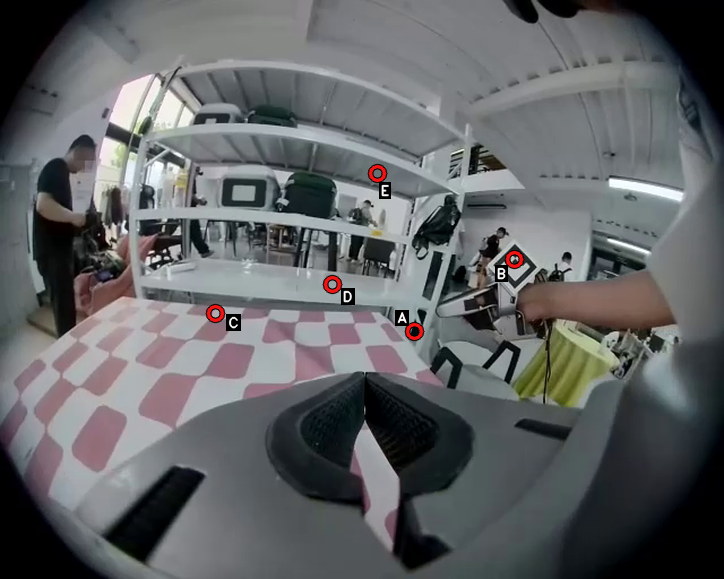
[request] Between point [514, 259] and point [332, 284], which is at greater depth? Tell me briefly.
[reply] Out of point [514, 259] and point [332, 284], the one further from the camera is point [332, 284].
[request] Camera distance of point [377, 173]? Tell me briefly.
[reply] Measured from the camera, point [377, 173] is 104 centimeters away.
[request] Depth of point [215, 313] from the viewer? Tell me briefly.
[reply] The z-distance from the camera to point [215, 313] is 33 centimeters.
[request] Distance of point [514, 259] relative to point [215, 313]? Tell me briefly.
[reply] As the crow flies, point [215, 313] to point [514, 259] is 60 centimeters.
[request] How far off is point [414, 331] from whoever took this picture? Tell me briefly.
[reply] Measured from the camera, point [414, 331] is 194 centimeters away.
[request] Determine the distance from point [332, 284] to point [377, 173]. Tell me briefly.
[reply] The segment joining point [332, 284] and point [377, 173] has a length of 83 centimeters.
